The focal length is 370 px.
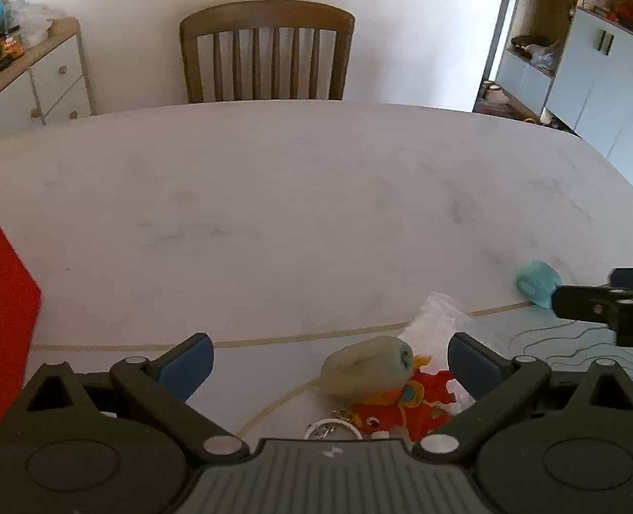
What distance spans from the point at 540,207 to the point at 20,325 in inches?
16.32

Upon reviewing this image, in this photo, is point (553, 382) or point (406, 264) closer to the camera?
point (553, 382)

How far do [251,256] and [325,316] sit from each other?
0.208 feet

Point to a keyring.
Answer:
(404, 405)

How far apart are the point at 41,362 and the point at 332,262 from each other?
19.6cm

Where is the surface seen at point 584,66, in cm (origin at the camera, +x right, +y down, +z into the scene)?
(158.3, -113.0, 154.6)

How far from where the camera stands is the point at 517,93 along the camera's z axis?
222.1cm

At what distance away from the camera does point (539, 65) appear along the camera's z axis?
1.932 m

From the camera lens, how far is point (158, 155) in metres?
0.307

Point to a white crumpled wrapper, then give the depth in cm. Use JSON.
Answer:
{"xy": [439, 314], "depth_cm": 19.6}

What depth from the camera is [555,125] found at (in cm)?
197.2

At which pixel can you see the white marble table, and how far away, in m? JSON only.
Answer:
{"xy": [286, 195], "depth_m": 0.278}

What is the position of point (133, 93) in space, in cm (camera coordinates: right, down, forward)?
(-53.7, -46.9, 90.7)

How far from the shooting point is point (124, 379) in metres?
0.082

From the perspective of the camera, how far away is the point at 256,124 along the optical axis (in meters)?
0.350

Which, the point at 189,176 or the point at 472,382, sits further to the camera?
the point at 189,176

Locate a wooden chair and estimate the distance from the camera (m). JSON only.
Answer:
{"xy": [266, 50], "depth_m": 0.857}

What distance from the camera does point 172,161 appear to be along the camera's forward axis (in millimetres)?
301

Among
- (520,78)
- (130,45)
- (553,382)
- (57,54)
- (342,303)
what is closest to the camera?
(553,382)

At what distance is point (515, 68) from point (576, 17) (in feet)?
2.334

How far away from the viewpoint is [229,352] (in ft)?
0.619
